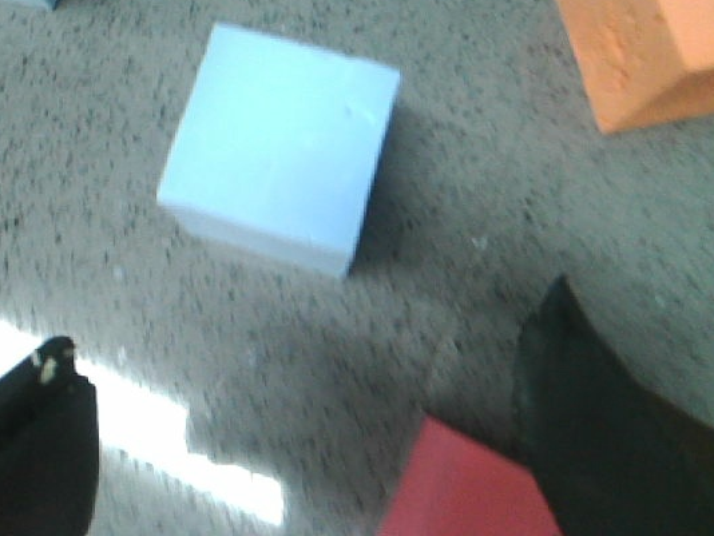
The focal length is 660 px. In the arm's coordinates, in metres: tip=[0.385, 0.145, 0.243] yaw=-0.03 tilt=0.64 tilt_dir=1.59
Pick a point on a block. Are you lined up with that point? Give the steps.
Block: pixel (272, 162)
Spot straight below the gripper: (317, 385)
Gap right in the picture ~ -0.010 m
Gap up in the picture ~ 0.064 m
Picture right, in the arm's axes = (cos(yaw), sin(yaw)) = (cos(-0.03), sin(-0.03)) = (1.000, -0.030)
Picture up, in the arm's axes = (-sin(yaw), cos(yaw)) = (0.030, 1.000)
Move = gap right * picture right + gap up * picture up = -0.010 * (1.000, -0.030) + 0.064 * (0.030, 1.000) = (-0.008, 0.064) m
New position = tip + move = (0.385, 0.145) + (-0.008, 0.064) = (0.377, 0.209) m
Length of the move = sqrt((-0.008)**2 + 0.064**2) = 0.064 m
Lined up (within 0.02 m)? 0.064 >= 0.02, so no
